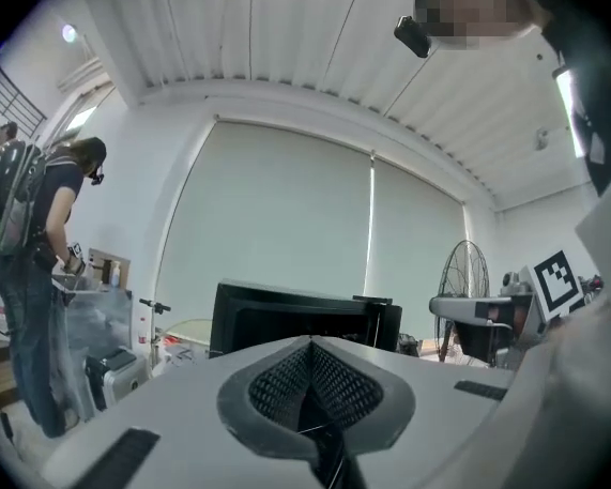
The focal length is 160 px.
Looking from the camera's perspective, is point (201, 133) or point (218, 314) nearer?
point (218, 314)

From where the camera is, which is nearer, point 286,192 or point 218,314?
point 218,314

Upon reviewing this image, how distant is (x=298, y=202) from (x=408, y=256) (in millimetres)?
1218

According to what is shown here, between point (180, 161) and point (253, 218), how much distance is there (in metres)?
0.830

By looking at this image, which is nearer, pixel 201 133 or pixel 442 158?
pixel 201 133

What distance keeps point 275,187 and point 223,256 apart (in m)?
0.716

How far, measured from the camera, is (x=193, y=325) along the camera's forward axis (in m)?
1.014

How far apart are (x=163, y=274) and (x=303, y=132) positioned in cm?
185.7

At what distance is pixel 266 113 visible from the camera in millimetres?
1376

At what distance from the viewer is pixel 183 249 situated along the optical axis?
1.123 m

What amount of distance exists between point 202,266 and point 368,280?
1.391 m

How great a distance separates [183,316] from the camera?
1.025 m

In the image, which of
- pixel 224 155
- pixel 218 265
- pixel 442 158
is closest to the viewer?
pixel 218 265

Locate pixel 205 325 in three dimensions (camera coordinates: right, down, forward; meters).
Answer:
(-0.762, 0.609, 1.029)

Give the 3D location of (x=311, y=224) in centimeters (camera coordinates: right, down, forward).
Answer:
(5.4, -17.2, 135.1)

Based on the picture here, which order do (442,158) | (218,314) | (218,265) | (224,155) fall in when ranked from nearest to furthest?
(218,314) → (218,265) → (224,155) → (442,158)

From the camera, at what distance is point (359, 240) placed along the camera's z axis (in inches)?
55.35

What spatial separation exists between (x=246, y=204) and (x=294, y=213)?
1.331 feet

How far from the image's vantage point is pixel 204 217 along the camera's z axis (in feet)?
3.940

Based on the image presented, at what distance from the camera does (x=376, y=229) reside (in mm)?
1463

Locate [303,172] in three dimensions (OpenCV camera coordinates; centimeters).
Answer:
(-2.1, -66.3, 143.1)

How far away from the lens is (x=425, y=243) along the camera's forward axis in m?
1.565

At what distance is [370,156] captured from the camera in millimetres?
1630
